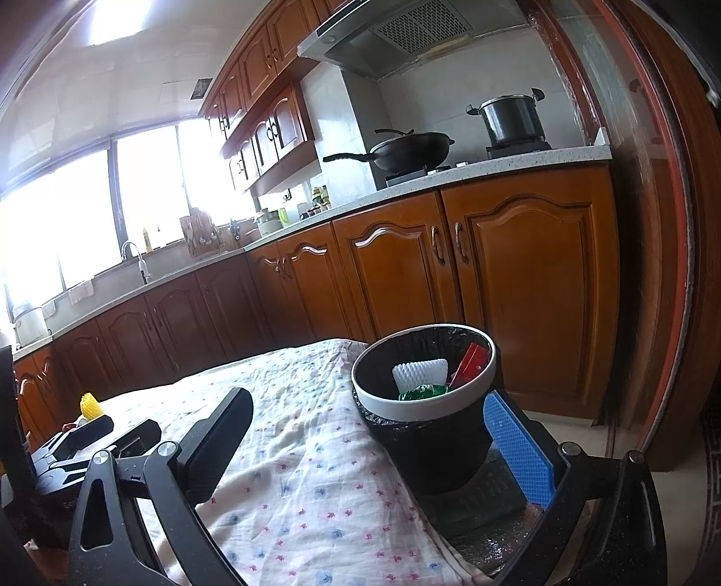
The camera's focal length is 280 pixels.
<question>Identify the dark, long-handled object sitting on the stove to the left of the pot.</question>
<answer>A wok</answer>
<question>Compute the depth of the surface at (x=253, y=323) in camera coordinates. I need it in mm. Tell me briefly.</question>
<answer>About 1693 mm from the camera.</answer>
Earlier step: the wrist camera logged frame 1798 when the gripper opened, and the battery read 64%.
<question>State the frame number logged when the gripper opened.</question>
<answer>Frame 1798</answer>
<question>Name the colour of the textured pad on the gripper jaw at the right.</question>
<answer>Blue</answer>
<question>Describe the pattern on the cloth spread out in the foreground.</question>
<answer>It is covered in small pink and blue marks on a white background.</answer>
